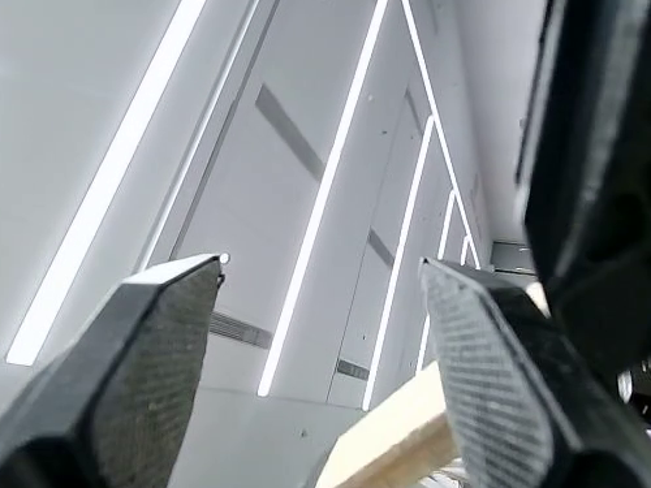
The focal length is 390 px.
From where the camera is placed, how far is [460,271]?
0.080 metres

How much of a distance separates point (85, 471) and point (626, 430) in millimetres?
66

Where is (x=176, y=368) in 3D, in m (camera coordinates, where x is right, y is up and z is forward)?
(-0.027, -0.023, 0.071)

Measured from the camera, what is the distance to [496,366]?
0.060 meters

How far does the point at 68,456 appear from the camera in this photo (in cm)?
4.6

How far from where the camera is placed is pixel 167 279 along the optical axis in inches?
2.85

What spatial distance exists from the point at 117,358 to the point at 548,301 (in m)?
0.063

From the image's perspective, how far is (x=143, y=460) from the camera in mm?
60

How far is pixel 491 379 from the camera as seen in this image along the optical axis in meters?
0.061

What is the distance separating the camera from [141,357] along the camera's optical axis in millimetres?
59

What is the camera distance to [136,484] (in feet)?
0.190

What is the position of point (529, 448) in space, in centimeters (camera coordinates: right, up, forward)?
(2.6, -2.6, 5.1)

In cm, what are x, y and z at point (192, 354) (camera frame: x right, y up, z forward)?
(-2.7, -2.3, 7.9)

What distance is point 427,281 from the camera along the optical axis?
94 millimetres
